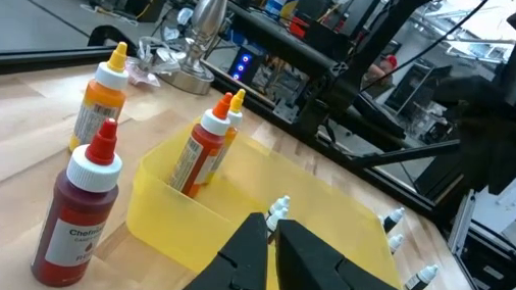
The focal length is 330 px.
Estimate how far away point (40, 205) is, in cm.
27.4
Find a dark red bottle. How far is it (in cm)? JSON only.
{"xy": [79, 213], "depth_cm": 19.3}
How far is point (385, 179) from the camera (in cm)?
81.0
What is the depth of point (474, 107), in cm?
36.6
